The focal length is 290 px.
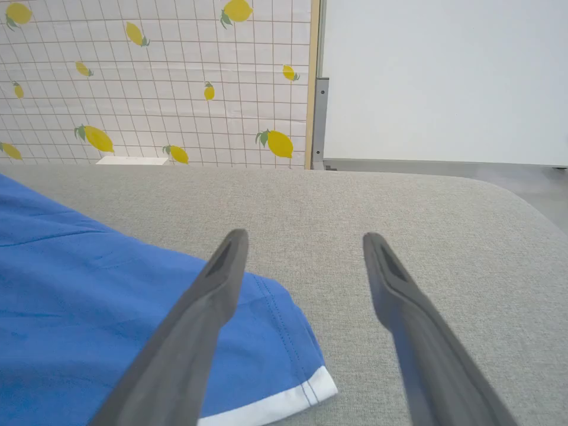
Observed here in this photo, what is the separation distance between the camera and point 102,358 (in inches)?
8.25

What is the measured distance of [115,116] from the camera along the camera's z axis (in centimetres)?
90.7

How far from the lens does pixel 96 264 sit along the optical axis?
0.844 ft

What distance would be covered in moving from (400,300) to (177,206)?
0.320 m

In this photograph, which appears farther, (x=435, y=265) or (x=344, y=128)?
(x=344, y=128)

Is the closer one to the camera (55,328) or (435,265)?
(55,328)

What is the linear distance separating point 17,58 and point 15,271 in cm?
93.2

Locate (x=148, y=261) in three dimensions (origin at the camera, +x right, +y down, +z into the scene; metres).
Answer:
(-0.119, 0.044, 0.264)

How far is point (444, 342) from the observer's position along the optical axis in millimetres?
63

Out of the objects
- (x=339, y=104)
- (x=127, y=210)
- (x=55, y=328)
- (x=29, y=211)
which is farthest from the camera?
(x=339, y=104)

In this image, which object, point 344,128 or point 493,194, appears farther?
point 344,128

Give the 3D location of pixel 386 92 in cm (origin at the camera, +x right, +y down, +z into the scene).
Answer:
(35.8, -41.7, 99.6)

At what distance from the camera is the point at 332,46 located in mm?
927

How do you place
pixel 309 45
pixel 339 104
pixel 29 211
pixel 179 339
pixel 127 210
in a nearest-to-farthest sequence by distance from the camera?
pixel 179 339
pixel 29 211
pixel 127 210
pixel 309 45
pixel 339 104

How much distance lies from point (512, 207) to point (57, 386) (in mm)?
505

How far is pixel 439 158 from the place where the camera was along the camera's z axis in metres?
1.120

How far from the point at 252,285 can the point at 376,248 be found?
163 mm

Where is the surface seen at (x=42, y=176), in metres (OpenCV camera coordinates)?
(-0.347, -0.053, 0.424)

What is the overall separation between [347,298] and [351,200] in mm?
159

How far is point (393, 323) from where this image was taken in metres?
0.077

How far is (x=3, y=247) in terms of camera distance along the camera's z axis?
0.250m

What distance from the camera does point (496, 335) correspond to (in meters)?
0.217

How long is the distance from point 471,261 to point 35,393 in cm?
36.8
